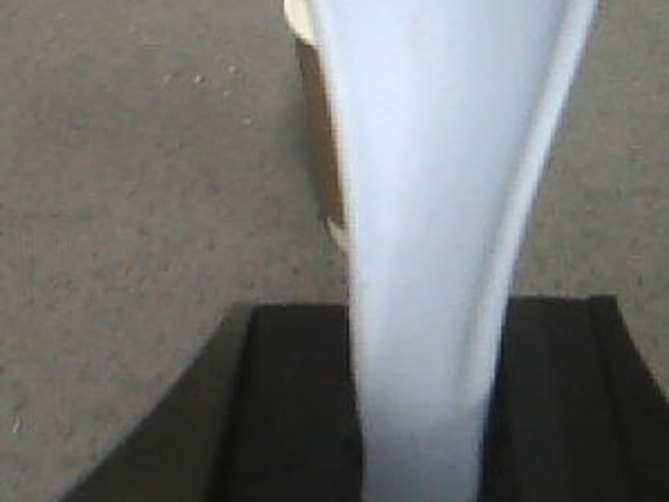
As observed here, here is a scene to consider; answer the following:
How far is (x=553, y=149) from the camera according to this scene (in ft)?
1.953

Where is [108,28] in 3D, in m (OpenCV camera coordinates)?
(-0.142, -0.139, 0.695)

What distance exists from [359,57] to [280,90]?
53.9cm

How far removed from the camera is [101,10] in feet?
2.330

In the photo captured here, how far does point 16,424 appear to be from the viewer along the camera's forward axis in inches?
18.94

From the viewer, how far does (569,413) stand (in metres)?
0.096

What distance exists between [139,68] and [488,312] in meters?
0.584

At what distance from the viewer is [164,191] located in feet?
1.914

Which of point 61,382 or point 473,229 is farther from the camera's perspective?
point 61,382

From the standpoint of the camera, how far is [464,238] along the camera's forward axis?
0.109 metres

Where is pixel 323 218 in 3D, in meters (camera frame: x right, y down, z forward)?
(-0.006, -0.016, 0.565)

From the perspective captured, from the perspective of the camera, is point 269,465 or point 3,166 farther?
point 3,166

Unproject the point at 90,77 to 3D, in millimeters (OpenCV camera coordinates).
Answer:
(-143, -102, 658)

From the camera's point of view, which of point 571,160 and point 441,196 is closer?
point 441,196

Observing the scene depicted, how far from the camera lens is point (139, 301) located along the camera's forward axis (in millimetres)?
529

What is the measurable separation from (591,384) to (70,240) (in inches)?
19.09

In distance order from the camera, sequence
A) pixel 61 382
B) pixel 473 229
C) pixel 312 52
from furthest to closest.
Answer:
pixel 61 382, pixel 312 52, pixel 473 229

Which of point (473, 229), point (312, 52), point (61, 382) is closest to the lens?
point (473, 229)

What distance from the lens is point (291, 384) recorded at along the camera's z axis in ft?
0.337

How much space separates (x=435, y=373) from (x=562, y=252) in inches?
17.62

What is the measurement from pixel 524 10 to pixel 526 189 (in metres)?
0.018

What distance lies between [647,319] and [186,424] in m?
0.441

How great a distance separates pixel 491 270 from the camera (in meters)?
0.107
